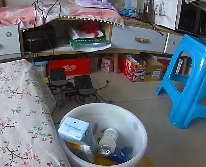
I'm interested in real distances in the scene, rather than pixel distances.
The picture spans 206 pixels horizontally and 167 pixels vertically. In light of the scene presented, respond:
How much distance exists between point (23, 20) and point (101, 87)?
611mm

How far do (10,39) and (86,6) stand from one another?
0.503m

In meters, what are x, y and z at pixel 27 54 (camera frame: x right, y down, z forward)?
(-0.418, -0.183, 0.918)

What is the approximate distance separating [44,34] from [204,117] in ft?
3.334

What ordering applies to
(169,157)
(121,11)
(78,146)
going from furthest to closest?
(121,11), (169,157), (78,146)

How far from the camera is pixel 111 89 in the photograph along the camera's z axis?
43.33 inches

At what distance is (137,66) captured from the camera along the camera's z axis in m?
1.181

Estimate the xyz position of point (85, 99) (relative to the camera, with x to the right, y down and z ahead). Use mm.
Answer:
(-86, 78, 842)

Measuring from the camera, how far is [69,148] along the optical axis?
1.025 ft

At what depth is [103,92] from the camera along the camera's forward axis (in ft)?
3.456

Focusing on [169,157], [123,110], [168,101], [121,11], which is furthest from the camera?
[121,11]

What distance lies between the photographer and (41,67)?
1048 millimetres

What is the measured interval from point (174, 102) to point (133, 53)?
0.463 meters

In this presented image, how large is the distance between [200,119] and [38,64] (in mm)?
1093

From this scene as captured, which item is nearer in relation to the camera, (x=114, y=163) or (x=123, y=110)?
(x=114, y=163)

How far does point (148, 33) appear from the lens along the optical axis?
3.860 feet

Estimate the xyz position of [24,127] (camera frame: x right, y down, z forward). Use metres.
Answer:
(-0.150, 0.082, 0.298)

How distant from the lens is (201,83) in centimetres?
79.8

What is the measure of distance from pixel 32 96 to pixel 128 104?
681mm

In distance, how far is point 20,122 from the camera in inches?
12.07

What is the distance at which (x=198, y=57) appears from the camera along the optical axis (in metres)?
0.796

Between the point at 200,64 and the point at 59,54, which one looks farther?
the point at 59,54

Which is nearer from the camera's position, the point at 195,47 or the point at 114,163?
the point at 114,163
